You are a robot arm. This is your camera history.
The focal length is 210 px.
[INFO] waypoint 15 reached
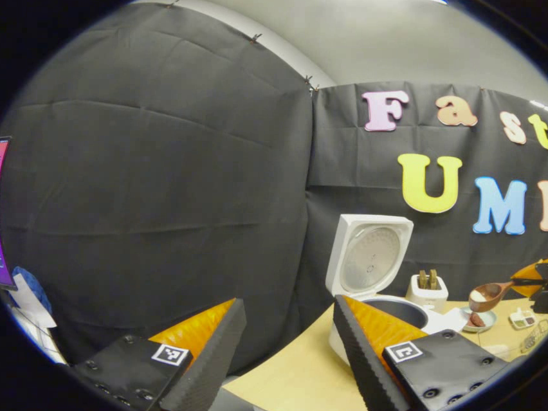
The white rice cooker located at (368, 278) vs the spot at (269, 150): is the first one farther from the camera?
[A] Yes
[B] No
B
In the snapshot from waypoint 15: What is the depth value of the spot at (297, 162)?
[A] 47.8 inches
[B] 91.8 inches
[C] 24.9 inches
A
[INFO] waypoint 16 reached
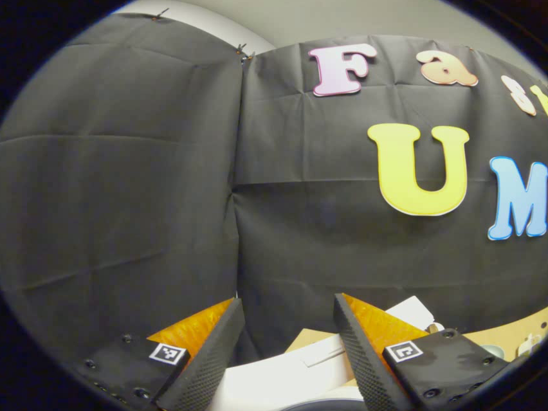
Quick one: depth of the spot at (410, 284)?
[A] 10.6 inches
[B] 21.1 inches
B
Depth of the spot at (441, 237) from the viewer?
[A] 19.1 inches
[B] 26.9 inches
A
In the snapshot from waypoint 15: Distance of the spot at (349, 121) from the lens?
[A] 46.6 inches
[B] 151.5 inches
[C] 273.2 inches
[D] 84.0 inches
A
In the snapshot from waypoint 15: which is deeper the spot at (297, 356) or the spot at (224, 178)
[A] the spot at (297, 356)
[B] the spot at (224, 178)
B
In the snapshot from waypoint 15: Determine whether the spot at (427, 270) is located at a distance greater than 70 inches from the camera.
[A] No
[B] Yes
A
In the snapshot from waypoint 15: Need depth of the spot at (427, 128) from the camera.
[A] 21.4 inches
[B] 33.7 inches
B
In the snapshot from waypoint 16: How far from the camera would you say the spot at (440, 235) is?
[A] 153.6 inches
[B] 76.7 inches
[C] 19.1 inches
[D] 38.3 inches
C
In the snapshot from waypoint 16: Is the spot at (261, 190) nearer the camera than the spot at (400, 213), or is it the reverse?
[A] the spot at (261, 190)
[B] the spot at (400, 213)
B
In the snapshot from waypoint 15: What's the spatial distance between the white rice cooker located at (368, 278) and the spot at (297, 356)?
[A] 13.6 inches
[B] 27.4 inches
A
